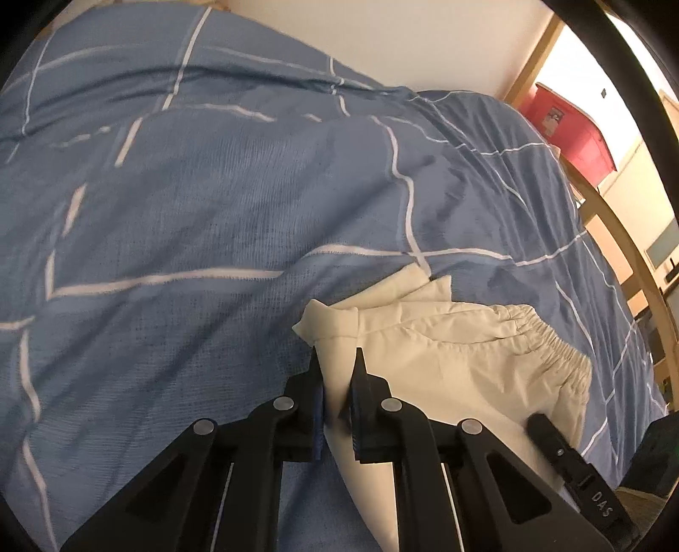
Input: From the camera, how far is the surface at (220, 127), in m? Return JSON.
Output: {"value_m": 0.234}
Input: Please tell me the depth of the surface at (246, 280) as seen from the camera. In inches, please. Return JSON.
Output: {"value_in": 6.5}
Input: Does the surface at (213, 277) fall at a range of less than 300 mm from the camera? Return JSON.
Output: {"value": true}
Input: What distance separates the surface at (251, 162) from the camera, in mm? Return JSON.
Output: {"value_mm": 181}
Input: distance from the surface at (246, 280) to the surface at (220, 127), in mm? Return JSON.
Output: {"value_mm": 204}
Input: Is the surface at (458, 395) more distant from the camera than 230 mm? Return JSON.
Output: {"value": false}
